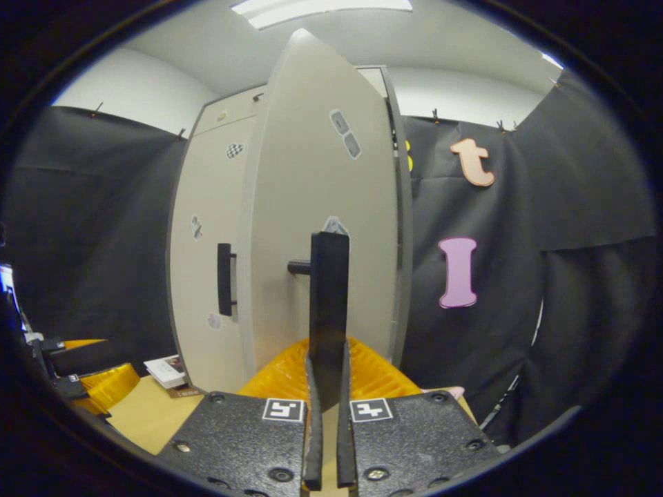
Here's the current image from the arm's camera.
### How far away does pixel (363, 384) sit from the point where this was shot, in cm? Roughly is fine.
8

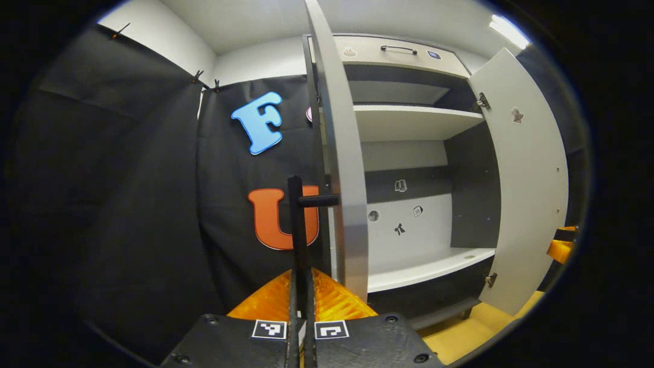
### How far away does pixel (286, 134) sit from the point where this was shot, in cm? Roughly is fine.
81

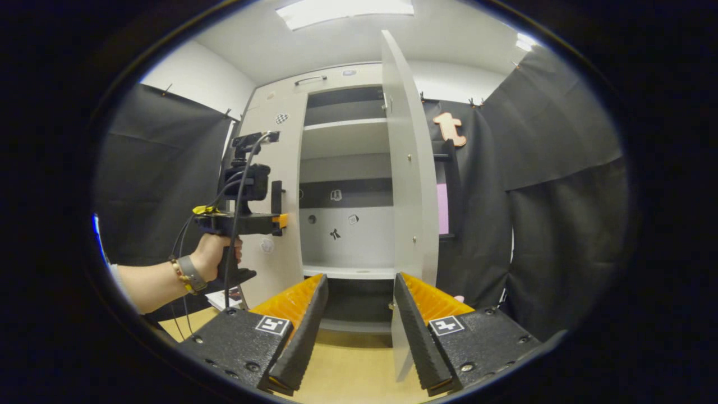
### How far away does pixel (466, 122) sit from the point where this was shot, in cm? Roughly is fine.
87

